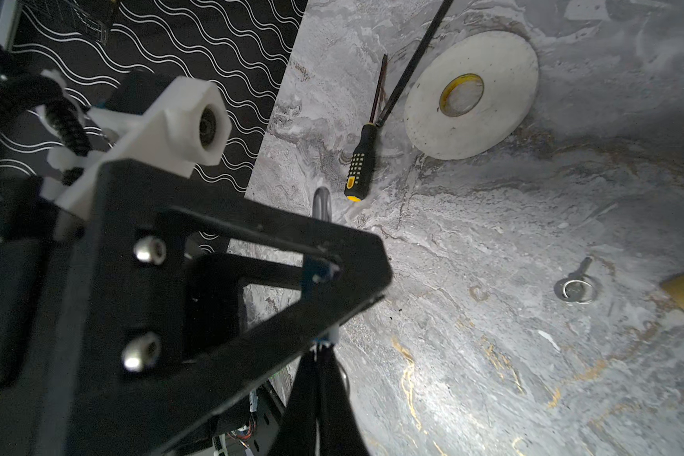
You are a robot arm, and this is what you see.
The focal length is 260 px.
### Does the left side of the frame lie nearer to the white tape roll than the right side does?
1: yes
2: no
2

### If only the left half of the picture were blacked out, would the white tape roll be mostly blacked out too?
1: yes
2: no
2

